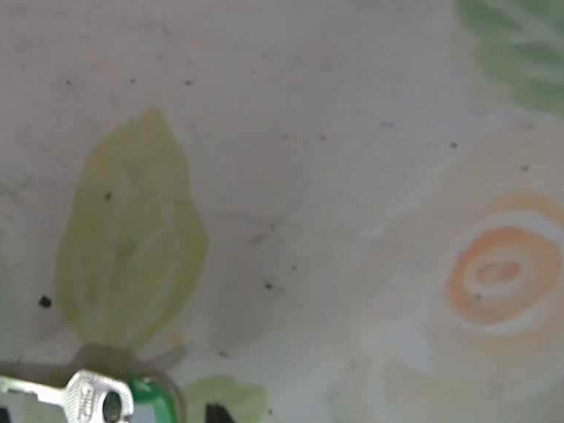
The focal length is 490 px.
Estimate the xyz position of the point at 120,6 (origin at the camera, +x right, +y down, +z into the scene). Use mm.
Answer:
(-30, -36, 87)

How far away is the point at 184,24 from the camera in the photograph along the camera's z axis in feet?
0.302

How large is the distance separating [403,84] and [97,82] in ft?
0.198

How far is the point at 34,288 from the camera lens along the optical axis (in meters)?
0.099

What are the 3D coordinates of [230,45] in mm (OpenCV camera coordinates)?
(-10, -30, 96)

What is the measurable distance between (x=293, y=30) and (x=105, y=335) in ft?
0.236

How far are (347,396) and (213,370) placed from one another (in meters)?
0.031

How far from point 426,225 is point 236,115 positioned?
46mm

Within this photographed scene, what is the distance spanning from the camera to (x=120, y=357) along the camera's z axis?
0.110m

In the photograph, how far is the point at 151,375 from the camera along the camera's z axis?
113 millimetres

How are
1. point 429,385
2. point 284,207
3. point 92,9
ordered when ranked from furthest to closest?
point 429,385
point 284,207
point 92,9

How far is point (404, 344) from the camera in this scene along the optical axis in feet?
0.419

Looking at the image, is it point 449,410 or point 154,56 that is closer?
point 154,56

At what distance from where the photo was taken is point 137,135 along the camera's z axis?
0.096 m

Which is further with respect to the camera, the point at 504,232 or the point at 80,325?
the point at 504,232

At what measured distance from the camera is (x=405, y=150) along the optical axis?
4.48 inches

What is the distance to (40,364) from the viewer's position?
0.105 m

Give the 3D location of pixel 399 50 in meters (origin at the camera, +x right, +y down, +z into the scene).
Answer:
(0.021, -0.030, 0.107)

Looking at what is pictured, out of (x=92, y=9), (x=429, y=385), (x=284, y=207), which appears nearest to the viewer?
(x=92, y=9)

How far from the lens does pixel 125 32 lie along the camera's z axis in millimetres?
89

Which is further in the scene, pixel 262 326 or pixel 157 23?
pixel 262 326

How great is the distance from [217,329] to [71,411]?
0.037 metres
